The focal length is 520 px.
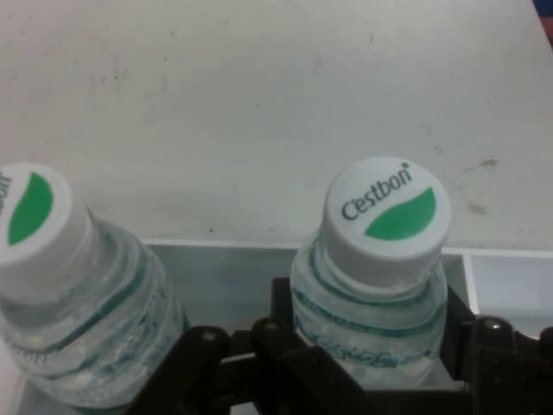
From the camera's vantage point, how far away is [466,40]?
43.8 centimetres

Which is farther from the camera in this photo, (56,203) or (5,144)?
(5,144)

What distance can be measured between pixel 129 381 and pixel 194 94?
27.5 cm

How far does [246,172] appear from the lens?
1.224ft

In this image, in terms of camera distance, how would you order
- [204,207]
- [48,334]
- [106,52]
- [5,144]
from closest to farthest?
[48,334], [204,207], [5,144], [106,52]

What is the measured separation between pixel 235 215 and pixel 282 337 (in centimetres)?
23.1

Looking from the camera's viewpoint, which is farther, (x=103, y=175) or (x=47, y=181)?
(x=103, y=175)

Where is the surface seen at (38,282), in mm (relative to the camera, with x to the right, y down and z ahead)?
(-61, 19, 135)

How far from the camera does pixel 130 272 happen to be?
0.165 metres

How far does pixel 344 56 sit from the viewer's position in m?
0.432

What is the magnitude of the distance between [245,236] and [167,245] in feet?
0.323

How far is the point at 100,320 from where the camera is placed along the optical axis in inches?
6.21

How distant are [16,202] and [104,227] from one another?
0.031m

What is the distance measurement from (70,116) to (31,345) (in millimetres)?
285

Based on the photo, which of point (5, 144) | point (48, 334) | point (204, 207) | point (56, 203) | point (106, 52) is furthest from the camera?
point (106, 52)

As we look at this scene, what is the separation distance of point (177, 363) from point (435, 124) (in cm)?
32.5

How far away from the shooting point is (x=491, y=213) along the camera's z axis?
0.350m

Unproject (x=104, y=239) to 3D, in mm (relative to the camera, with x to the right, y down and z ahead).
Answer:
(-51, 10, 156)

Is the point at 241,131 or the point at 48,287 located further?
the point at 241,131

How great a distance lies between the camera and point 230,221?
352 millimetres

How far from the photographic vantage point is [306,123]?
39.5cm

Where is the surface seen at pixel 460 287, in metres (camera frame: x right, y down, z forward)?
(0.088, 0.039, 0.252)

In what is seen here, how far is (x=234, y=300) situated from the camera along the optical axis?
30.3cm
